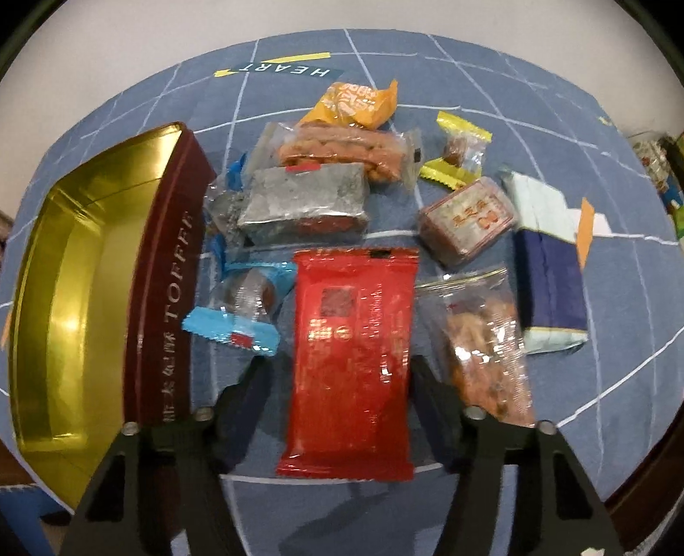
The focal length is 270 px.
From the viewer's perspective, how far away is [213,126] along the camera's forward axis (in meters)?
0.186

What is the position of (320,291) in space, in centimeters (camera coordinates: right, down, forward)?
(-1.0, 0.6, 12.0)

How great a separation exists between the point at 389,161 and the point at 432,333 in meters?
0.097

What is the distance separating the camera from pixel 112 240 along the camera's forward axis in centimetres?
14.8

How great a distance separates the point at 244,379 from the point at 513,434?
0.097 meters

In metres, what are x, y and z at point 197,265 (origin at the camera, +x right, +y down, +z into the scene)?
(-0.084, -0.008, 0.140)

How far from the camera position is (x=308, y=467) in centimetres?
9.5

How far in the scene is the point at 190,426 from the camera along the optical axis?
0.215ft

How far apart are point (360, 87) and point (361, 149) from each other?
0.068 meters

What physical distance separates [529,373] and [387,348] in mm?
89

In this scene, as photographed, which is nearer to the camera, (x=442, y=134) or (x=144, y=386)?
(x=144, y=386)

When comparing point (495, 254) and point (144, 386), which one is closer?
point (144, 386)

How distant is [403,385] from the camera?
4.14 inches

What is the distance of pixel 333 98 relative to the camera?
16.0 cm

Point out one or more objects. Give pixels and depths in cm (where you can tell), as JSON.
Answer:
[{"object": "red flat packet", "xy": [353, 344], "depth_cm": 11.1}, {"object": "silver packet", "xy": [306, 201], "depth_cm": 12.3}, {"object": "navy packet", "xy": [548, 267], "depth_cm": 12.0}, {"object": "open tin", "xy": [163, 301], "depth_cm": 10.6}, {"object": "blue-wrapped candy", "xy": [240, 310], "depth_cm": 10.1}, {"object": "clear bag", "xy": [483, 340]}]

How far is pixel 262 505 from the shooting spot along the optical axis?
9.5 cm

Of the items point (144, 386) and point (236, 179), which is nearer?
point (144, 386)

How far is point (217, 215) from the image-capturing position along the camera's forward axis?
12.1cm
